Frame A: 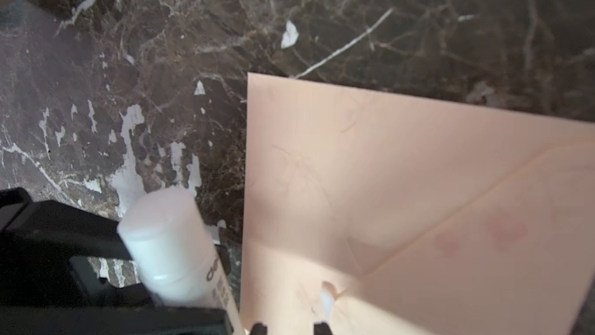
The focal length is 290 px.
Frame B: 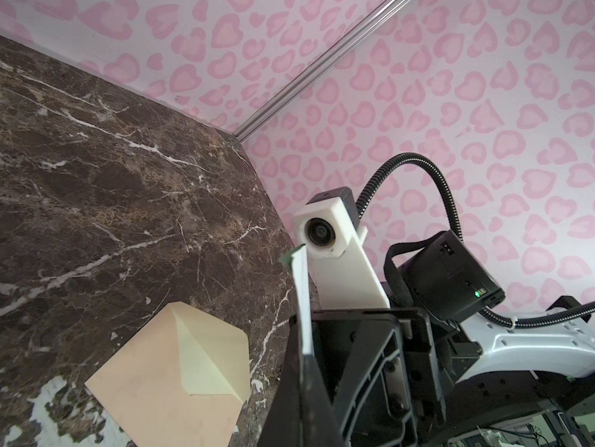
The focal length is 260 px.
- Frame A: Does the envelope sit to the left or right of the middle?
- right
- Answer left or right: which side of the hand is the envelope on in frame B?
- left
